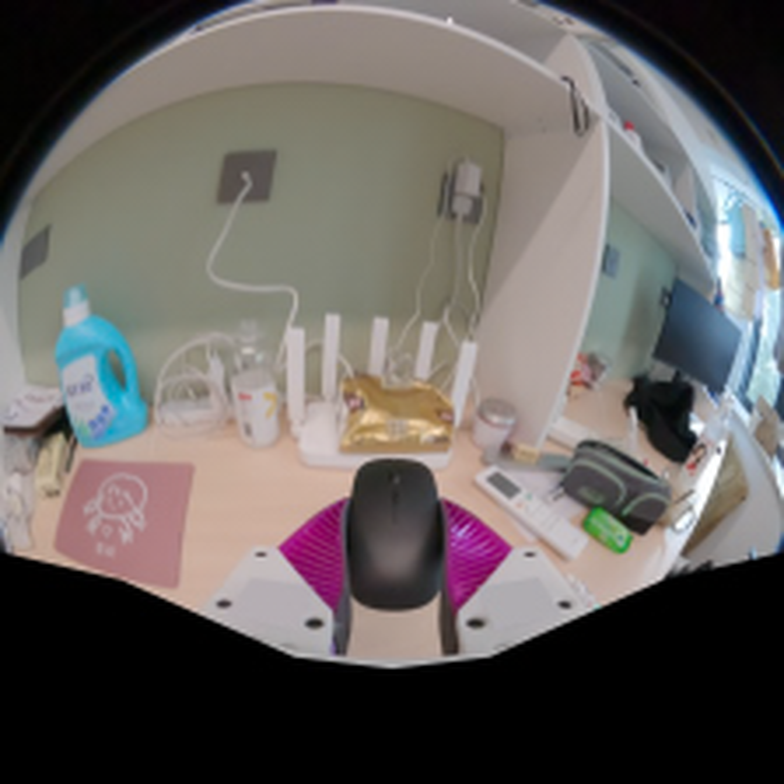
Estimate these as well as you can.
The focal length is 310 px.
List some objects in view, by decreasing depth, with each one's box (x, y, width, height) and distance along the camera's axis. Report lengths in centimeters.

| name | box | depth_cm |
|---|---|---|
| white remote control | [550, 416, 45, 32] | 53.7 |
| white wifi router | [287, 315, 189, 154] | 45.5 |
| gold snack package | [340, 374, 115, 81] | 40.9 |
| clear plastic bottle | [231, 318, 49, 130] | 38.2 |
| white remote control | [476, 469, 112, 91] | 36.5 |
| gray pencil case | [560, 441, 112, 95] | 35.5 |
| green package | [584, 508, 50, 45] | 33.7 |

